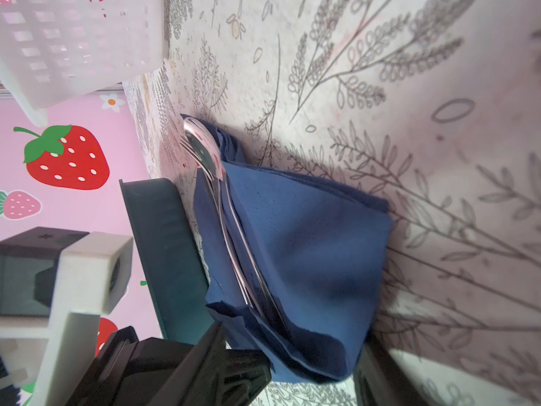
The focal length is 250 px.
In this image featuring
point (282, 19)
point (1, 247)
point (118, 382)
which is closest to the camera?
point (282, 19)

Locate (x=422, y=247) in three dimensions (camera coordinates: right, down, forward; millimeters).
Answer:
(41, 11, 63)

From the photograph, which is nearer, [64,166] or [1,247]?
[1,247]

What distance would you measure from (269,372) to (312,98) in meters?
0.154

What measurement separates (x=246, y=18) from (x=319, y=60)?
5.3cm

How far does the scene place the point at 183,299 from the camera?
1.039 ft

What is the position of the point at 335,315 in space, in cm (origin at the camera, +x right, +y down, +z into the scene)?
(2.6, 4.1, 9.5)

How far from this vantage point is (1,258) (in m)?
0.108

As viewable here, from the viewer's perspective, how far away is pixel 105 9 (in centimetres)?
16.8

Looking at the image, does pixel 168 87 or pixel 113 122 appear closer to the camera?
pixel 168 87

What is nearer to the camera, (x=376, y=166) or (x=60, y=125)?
(x=376, y=166)

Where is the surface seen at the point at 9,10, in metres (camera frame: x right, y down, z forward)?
(-0.140, -0.097, 0.141)

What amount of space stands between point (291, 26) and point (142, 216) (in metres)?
0.303

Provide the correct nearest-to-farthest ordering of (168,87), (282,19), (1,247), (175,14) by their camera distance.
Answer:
(282,19) → (1,247) → (175,14) → (168,87)

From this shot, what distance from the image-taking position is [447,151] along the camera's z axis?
0.171 feet

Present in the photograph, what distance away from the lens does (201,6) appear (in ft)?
0.476

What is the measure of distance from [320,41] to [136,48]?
19.2 centimetres

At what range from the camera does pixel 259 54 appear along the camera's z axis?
0.107 meters

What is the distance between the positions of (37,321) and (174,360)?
0.232ft

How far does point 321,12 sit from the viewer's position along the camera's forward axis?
0.238ft

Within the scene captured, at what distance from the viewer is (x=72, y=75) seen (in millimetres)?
191

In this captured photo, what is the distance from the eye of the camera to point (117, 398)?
13.1 cm
